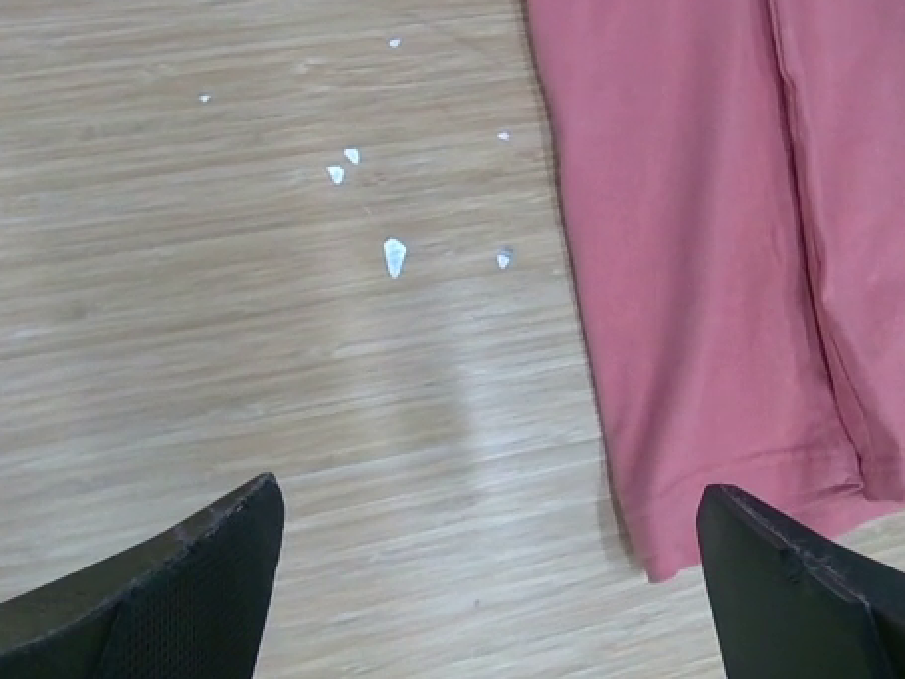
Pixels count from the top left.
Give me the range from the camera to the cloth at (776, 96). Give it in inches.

Roughly 14.3 inches.

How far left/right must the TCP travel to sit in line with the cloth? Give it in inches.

Right 5.0 inches.

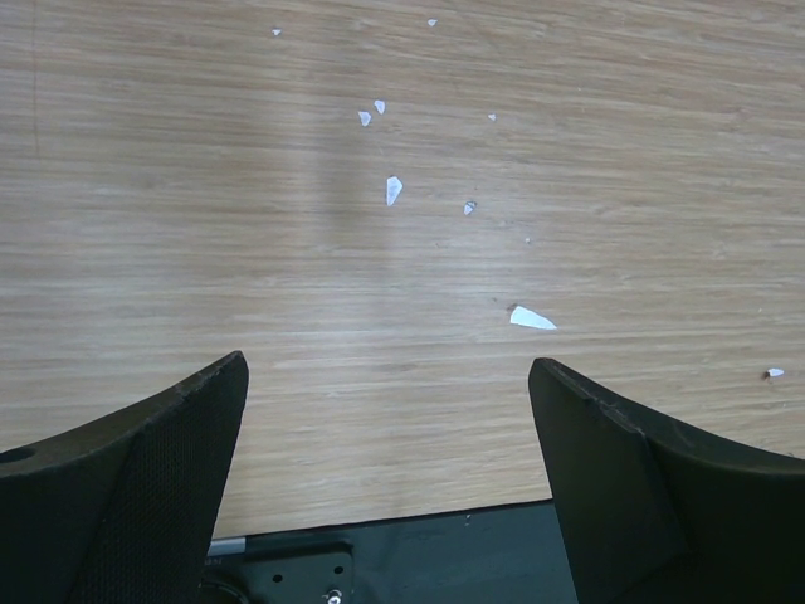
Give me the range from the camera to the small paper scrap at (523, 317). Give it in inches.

Roughly 12.7 inches.

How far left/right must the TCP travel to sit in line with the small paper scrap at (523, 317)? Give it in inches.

Right 3.3 inches.

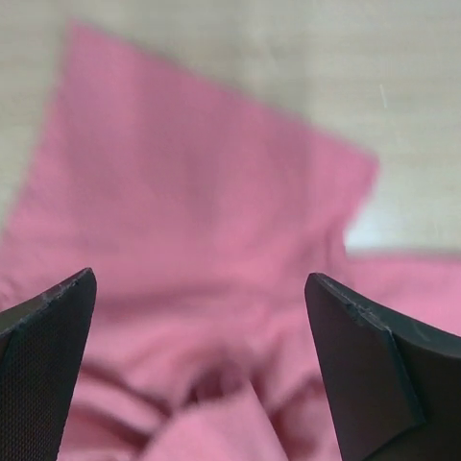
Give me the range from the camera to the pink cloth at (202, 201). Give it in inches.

Roughly 9.2 inches.

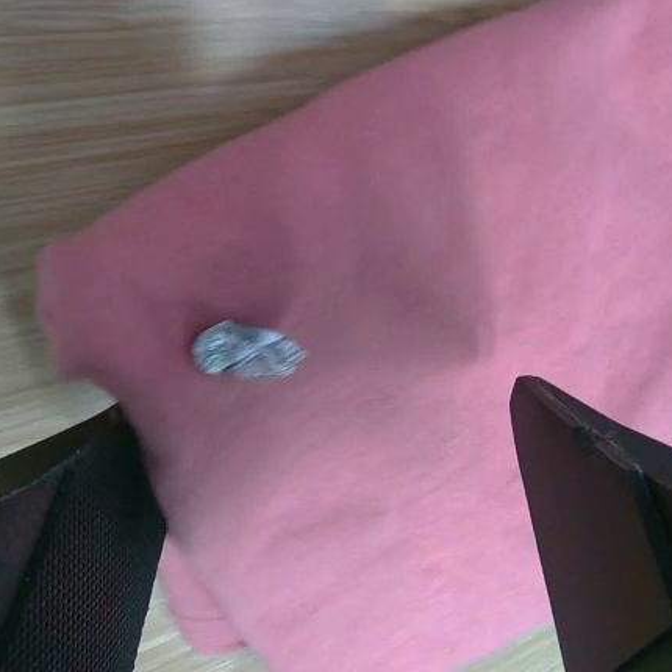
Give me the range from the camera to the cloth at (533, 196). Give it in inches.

Roughly 5.8 inches.

